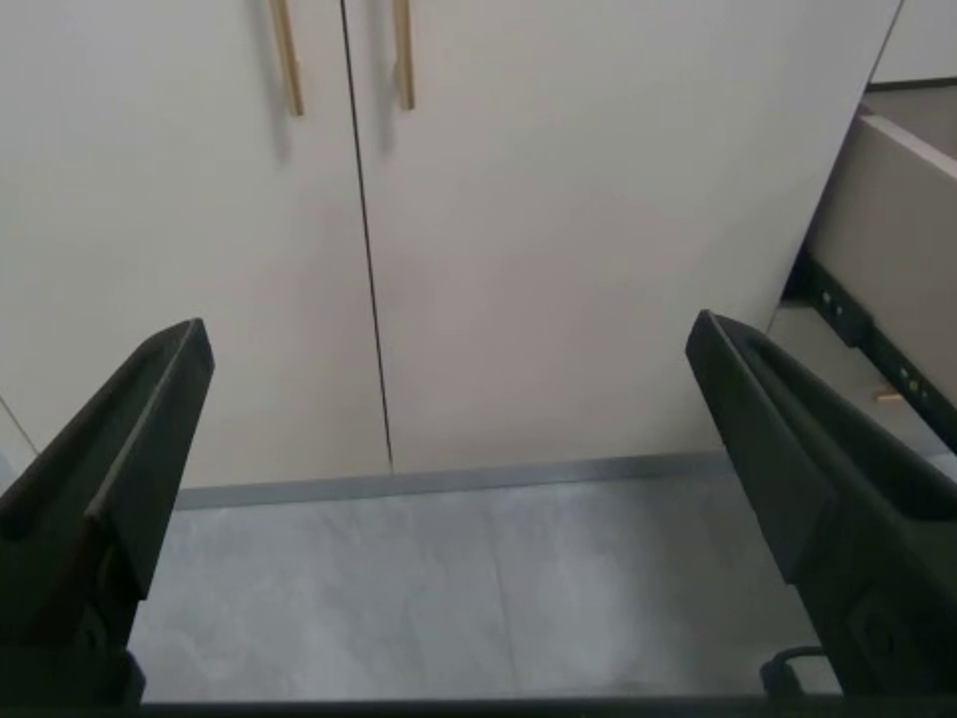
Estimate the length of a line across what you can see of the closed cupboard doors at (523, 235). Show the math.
Physical span: about 40.6 cm
Opposite edges: (371, 235), (802, 235)
Apparent span = 802 - 371 = 431 px
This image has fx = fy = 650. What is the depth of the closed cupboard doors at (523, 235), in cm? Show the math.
Depth = focal length * physical span / apparent span = 650 * 40.6 / 431 = 61.2 cm
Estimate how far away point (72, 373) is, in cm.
66.2
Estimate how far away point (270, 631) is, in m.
0.795
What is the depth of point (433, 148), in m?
0.525
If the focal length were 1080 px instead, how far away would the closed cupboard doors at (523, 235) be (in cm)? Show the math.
Depth = focal length * physical span / apparent span = 1080 * 40.6 / 431 = 101.7 cm
